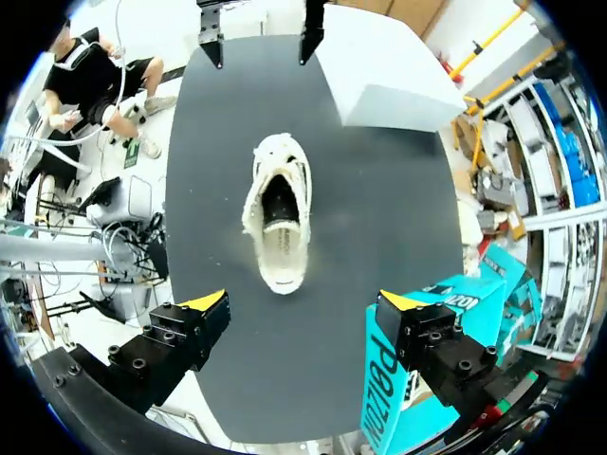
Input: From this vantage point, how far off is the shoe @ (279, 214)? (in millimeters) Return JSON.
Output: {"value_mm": 280}
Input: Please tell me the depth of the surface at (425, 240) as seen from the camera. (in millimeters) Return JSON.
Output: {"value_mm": 390}
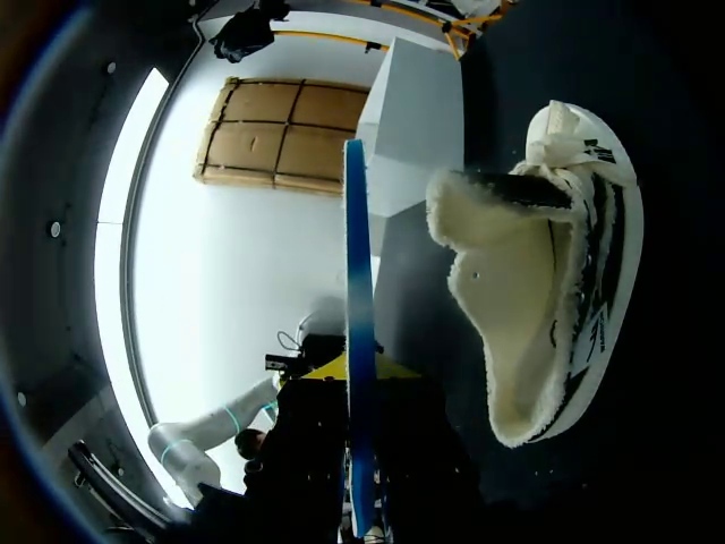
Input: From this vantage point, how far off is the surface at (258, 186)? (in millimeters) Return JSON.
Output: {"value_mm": 1323}
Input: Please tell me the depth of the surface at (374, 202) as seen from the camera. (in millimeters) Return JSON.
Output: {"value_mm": 538}
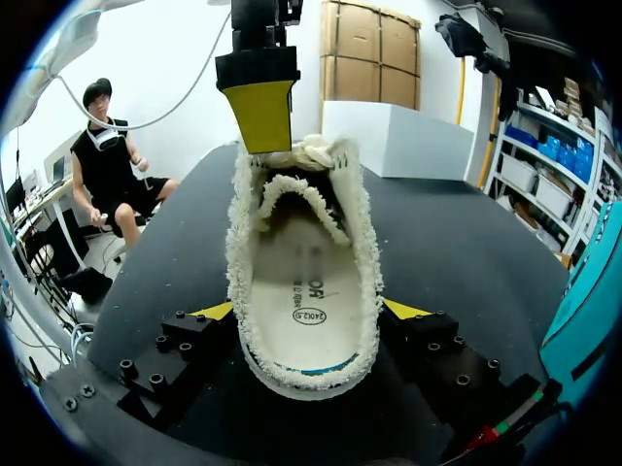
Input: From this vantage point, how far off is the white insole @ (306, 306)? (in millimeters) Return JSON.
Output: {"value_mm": 109}
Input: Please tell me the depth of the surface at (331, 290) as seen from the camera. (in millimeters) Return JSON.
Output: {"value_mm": 117}
